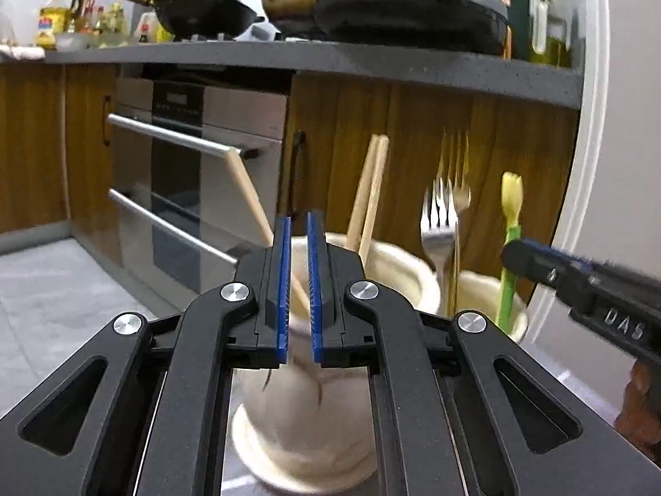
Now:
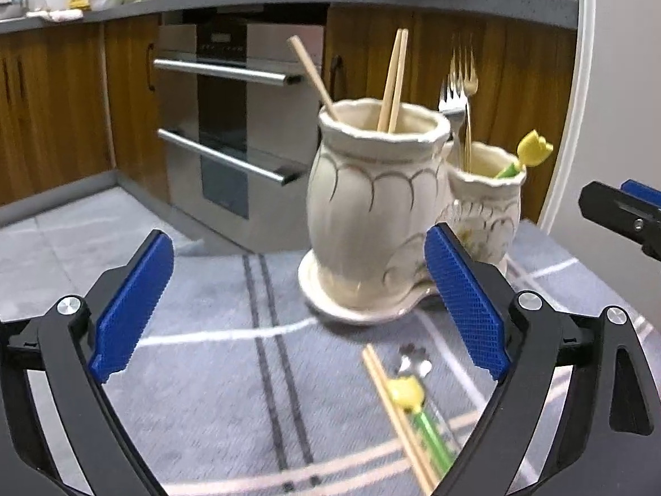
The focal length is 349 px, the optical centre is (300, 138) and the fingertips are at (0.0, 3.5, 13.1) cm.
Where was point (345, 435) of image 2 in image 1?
out of view
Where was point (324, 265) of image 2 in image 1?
[262, 435]
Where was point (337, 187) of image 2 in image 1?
[271, 381]
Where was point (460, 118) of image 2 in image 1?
[446, 243]
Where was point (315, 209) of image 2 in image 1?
[248, 393]
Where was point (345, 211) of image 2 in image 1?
[281, 406]
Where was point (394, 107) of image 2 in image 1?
[364, 242]
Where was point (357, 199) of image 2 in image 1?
[300, 396]
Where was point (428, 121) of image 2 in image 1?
[407, 273]
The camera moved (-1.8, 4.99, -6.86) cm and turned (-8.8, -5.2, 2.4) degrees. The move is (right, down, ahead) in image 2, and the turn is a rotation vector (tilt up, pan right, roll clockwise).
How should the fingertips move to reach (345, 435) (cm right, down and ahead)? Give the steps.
In image 1: out of view, so can't triangulate
Depth ≈ 14.4 cm
Right of the camera ≈ 2.6 cm
Down from the camera ≈ 17.0 cm
From the fingertips = (right, down, depth) - fingertips = (2.6, 17.0, 14.4) - (0.0, 3.5, 13.1) = (2.6, 13.5, 1.3) cm
If I closed now, would that point be between the fingertips? no
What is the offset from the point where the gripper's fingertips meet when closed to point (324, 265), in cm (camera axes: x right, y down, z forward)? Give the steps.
In image 1: (262, 435)
Lens distortion: too large to triangulate
Depth ≈ 22.9 cm
Right of the camera ≈ 1.6 cm
Down from the camera ≈ 8.7 cm
From the fingertips = (right, down, depth) - fingertips = (1.6, 8.7, 22.9) - (0.0, 3.5, 13.1) = (1.6, 5.2, 9.8) cm
If I closed now, would that point be between the fingertips? no
